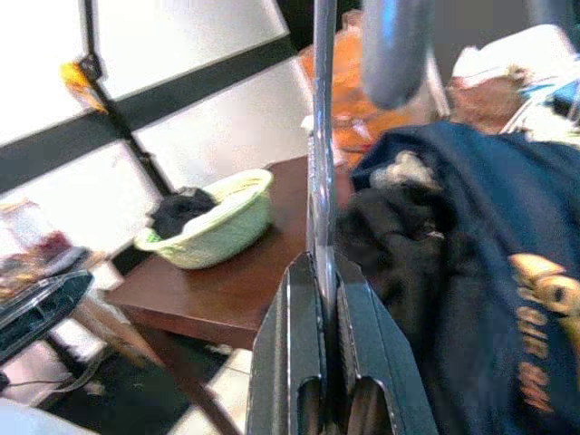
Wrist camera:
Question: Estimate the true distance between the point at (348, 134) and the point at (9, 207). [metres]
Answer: 1.003 m.

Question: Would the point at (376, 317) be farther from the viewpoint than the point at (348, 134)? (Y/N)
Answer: N.

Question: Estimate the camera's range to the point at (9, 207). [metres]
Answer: 1.048 m.

